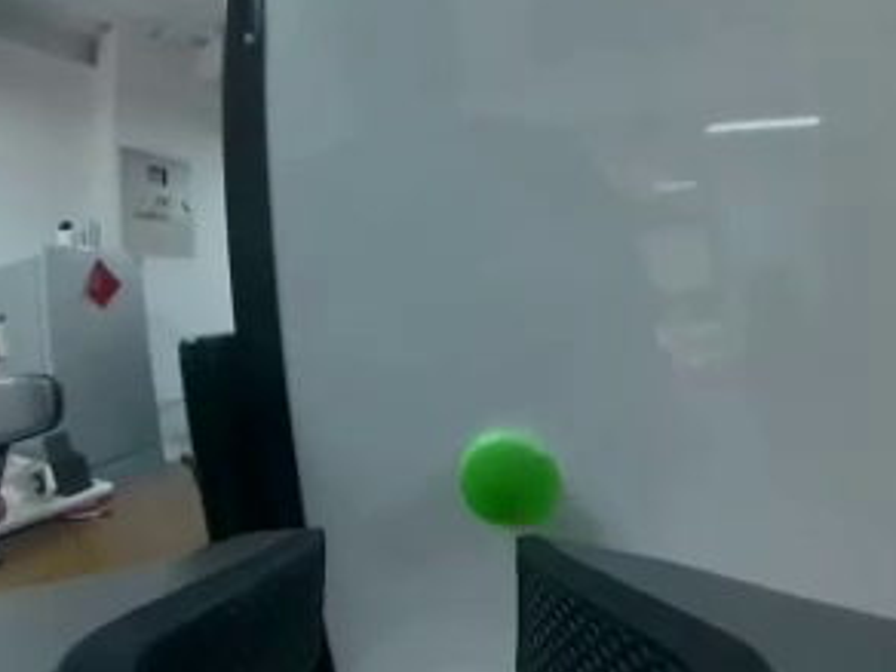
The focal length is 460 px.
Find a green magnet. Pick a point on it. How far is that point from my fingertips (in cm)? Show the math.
Where the fingertips would meet: pixel (397, 521), depth ≈ 10.7 cm
Green magnet: pixel (510, 480), depth ≈ 13.1 cm
Forward = object depth − fingertip depth = 13.1 − 10.7 = 2.4 cm
Right of the fingertips ≈ 3.2 cm
Down from the fingertips ≈ 0.0 cm
Total distance = √(forward² + right² + down²) = √(2.4² + 3.2² + 0.0²) = 4.0 cm
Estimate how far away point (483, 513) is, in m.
0.13
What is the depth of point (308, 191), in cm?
15.9
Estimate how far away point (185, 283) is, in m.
2.80
